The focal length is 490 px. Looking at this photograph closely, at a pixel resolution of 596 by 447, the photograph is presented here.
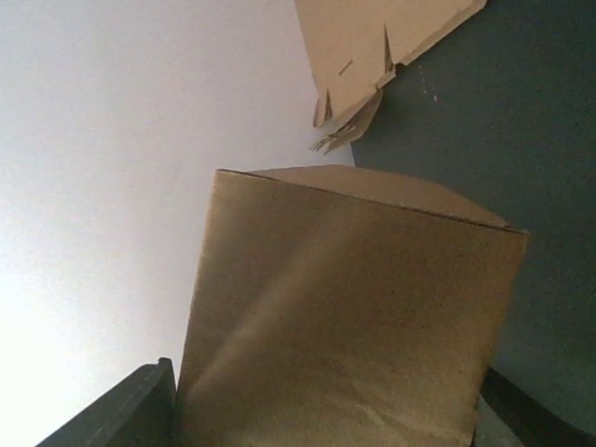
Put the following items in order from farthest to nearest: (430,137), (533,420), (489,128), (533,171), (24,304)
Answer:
(24,304) → (430,137) → (489,128) → (533,171) → (533,420)

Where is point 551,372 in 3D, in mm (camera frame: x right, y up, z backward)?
(219, -129, -420)

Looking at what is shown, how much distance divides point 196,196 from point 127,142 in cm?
13.7

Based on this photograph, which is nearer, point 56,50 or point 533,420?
point 533,420

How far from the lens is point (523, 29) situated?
0.361m

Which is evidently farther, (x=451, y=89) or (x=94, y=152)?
(x=94, y=152)

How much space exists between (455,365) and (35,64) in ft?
2.758

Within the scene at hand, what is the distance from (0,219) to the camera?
2.383ft

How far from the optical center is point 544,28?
341 mm

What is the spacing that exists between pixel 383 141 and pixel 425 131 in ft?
0.382

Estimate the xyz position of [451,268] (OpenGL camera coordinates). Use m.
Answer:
(0.024, -0.007, -0.077)

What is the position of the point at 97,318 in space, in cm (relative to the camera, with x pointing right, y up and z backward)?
(-31.0, -14.7, -75.7)

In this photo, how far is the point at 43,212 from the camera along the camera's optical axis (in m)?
0.742

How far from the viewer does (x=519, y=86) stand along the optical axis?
380mm

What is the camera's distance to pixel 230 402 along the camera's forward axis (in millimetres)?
85

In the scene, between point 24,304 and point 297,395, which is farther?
point 24,304

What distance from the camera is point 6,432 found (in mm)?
721

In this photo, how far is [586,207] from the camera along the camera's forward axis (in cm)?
34.2

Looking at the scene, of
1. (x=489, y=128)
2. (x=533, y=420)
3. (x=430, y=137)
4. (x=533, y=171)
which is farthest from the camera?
(x=430, y=137)

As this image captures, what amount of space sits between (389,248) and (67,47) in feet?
2.712

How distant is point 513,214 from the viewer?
422 mm

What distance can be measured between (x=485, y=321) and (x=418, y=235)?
0.017 meters
